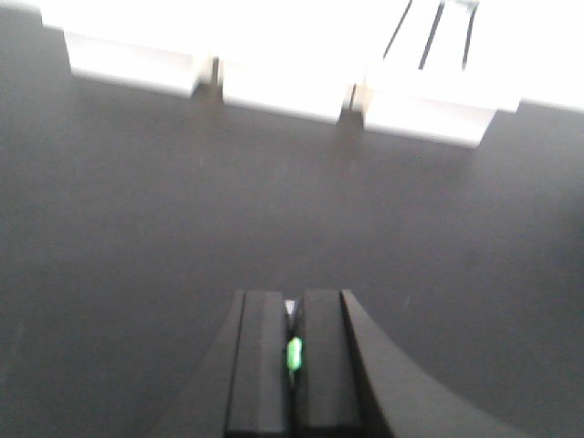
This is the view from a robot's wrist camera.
From the viewpoint of this photo, point [29, 217] is 0.291 m away.
The actual distance between point [320, 269] and point [521, 307] is close to 0.132 m.
Weighing point [320, 269] against point [516, 393] for camera distance, the nearer is point [516, 393].
Seen from the camera, point [206, 421] lies at a depth of 0.070 m.
The camera sees point [453, 120] at a depth of 0.483 m.
Out of point [521, 307] and point [366, 359], the one further from the camera is point [521, 307].
The vector from point [29, 217] to point [366, 359] has a length of 0.276 m.
